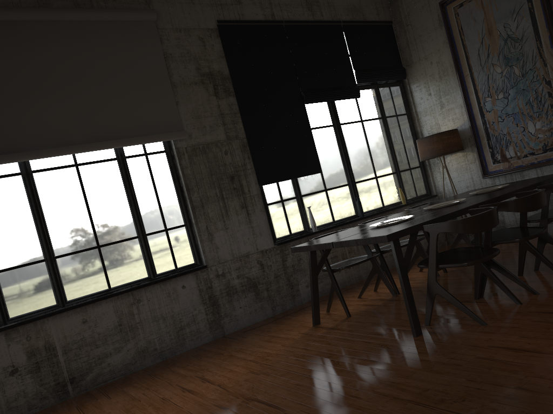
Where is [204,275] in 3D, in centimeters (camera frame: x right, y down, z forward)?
(-97, 71, 647)

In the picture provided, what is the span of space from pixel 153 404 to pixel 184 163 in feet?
10.5

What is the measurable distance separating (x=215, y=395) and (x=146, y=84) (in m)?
4.09

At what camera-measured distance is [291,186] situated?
752 centimetres

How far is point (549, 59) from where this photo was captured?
22.9ft

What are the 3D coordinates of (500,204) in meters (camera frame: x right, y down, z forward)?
(2.28, -0.19, 4.87)

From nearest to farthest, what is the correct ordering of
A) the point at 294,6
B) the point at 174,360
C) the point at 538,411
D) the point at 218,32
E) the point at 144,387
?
the point at 538,411, the point at 144,387, the point at 174,360, the point at 218,32, the point at 294,6

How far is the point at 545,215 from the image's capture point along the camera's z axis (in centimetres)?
554

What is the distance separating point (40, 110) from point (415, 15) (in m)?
6.60

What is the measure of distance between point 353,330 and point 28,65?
4.80 meters

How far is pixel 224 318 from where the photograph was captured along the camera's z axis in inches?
258

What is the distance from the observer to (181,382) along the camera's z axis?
16.3 feet

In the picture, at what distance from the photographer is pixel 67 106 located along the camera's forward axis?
5.75 m

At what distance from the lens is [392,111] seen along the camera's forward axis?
8.95 metres

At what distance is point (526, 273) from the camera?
570cm

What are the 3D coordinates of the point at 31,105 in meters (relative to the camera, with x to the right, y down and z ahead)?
(-2.83, -1.35, 5.54)

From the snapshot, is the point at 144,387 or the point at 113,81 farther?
the point at 113,81

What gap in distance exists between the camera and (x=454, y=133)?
26.6ft

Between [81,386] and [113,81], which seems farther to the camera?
[113,81]

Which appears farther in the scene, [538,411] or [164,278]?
[164,278]

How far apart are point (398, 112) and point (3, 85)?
21.4 ft

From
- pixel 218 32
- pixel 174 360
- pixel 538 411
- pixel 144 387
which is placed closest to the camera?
pixel 538 411

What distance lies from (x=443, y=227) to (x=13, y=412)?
4.84m
